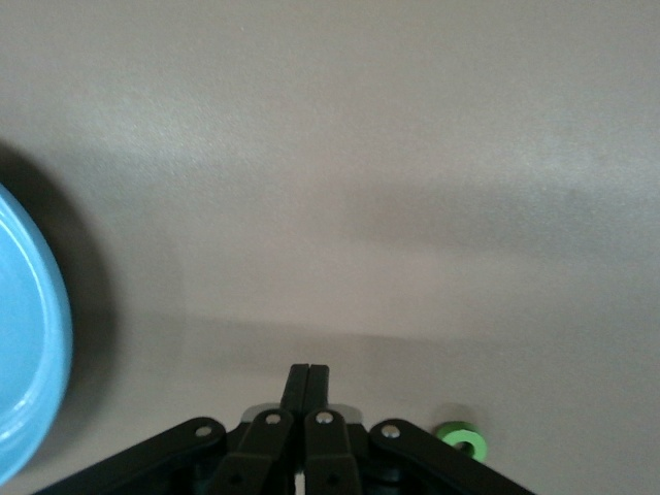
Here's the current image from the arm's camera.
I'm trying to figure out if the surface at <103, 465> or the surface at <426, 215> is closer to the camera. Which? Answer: The surface at <103, 465>
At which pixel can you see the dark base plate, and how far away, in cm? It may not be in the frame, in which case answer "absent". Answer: absent
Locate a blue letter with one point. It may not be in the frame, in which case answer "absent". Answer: absent
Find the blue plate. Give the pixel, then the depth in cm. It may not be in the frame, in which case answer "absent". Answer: <25, 351>, 20.1 cm
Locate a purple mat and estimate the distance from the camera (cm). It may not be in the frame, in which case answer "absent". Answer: absent
